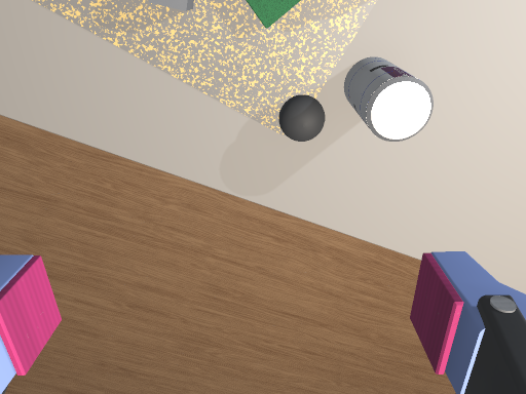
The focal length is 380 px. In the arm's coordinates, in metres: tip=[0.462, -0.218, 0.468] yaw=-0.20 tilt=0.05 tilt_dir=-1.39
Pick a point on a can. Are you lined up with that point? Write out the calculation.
Can: pixel (388, 99)
Where the gripper would land: (253, 53)
Error right in the image ≈ 0.133 m
Error up in the image ≈ -0.026 m
Image right, in the arm's axes = (cos(yaw), sin(yaw)) = (cos(-0.20), sin(-0.20)) = (0.980, -0.199)
Image up, in the arm's axes = (-sin(yaw), cos(yaw)) = (0.199, 0.980)
Move = error right * image right + error up * image up = 0.133 * (0.980, -0.199) + (-0.026) * (0.199, 0.980) = (0.125, -0.052) m
Target = tip + move = (0.462, -0.218) + (0.125, -0.052) = (0.587, -0.270) m
Length of the move = sqrt(0.125^2 + (-0.052)^2) = 0.135 m
Lined up (within 0.02 m)? 0.135 >= 0.02, so no
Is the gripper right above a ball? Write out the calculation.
Ball: pixel (301, 118)
Where the gripper would land: (253, 53)
Error right in the image ≈ 0.056 m
Error up in the image ≈ -0.064 m
Image right, in the arm's axes = (cos(yaw), sin(yaw)) = (cos(-0.20), sin(-0.20)) = (0.980, -0.199)
Image up, in the arm's axes = (-sin(yaw), cos(yaw)) = (0.199, 0.980)
Move = error right * image right + error up * image up = 0.056 * (0.980, -0.199) + (-0.064) * (0.199, 0.980) = (0.042, -0.074) m
Target = tip + move = (0.462, -0.218) + (0.042, -0.074) = (0.504, -0.292) m
Length of the move = sqrt(0.042^2 + (-0.074)^2) = 0.085 m
Lined up (within 0.02 m)? 0.085 >= 0.02, so no
